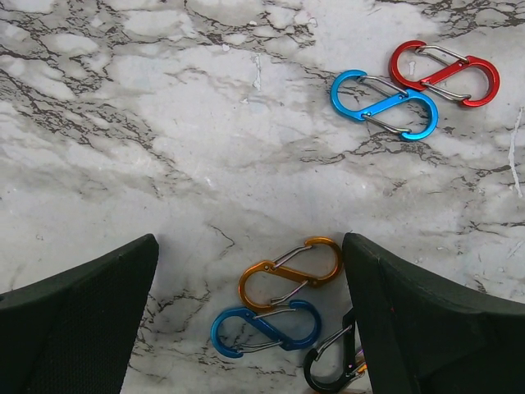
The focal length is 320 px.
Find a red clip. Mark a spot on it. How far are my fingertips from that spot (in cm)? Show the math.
Where the fingertips would meet: pixel (249, 241), depth ~ 14.9 cm
Red clip: pixel (465, 61), depth ~ 14.7 cm
Forward = object depth - fingertip depth = 14.7 - 14.9 = -0.2 cm
Right of the fingertips ~ 10.0 cm
Down from the fingertips ~ -8.3 cm
Total distance = sqrt(forward**2 + right**2 + down**2) = sqrt((-0.2)**2 + 10.0**2 + (-8.3)**2) = 13.0 cm
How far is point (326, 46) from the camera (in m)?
0.153
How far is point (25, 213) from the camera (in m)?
0.153
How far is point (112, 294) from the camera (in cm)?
10.4
